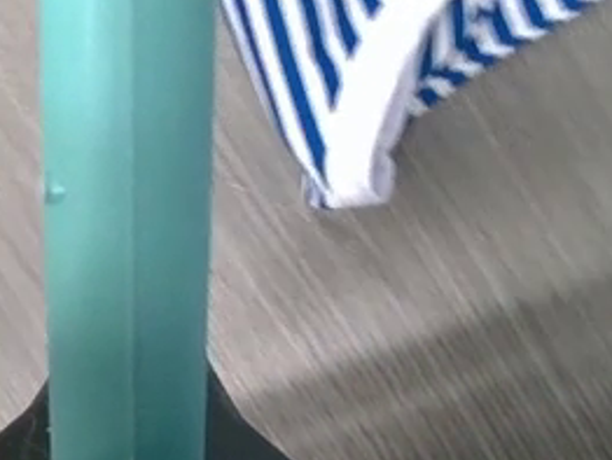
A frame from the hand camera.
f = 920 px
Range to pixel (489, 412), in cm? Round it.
30 centimeters

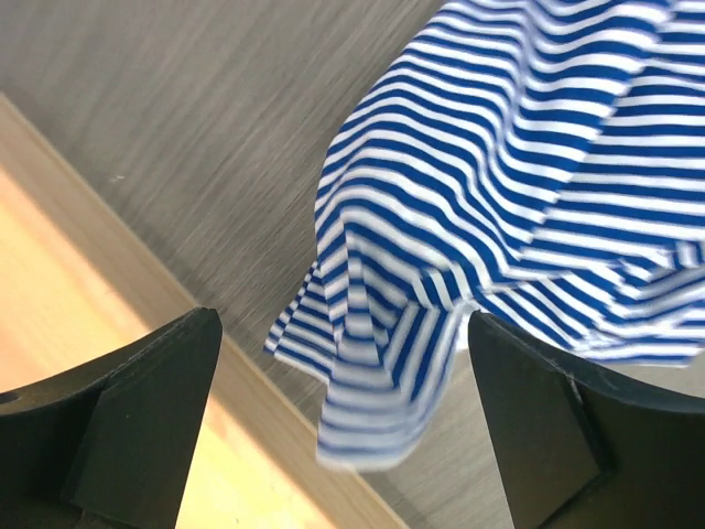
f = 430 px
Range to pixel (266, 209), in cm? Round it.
28 centimeters

